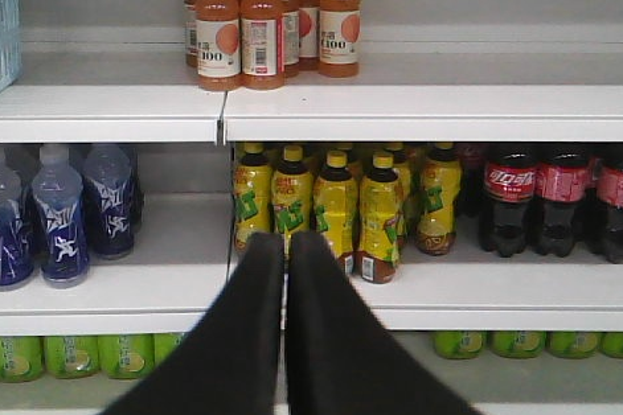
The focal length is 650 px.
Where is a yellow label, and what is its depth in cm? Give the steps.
Position in the image: (251, 180)
Edge pixels: (234, 207), (269, 207)
Size in the image = 269 - 234 = 35 px
Real size: about 5.6 cm
Depth = focal length * real size / size in the image = 650 * 5.6 / 35 = 104.0 cm
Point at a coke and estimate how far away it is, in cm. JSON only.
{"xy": [509, 163], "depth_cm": 104.5}
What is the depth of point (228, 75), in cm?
95.8
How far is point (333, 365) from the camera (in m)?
0.075
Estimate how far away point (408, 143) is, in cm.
106.8
